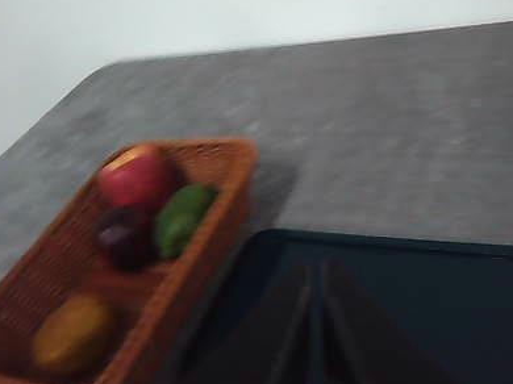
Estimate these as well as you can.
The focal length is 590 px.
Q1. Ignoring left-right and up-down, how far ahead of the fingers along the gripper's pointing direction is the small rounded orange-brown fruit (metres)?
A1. 0.285

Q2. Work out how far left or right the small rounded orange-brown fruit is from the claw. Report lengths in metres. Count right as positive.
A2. -0.192

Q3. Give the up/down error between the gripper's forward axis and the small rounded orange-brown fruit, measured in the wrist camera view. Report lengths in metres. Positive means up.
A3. -0.248

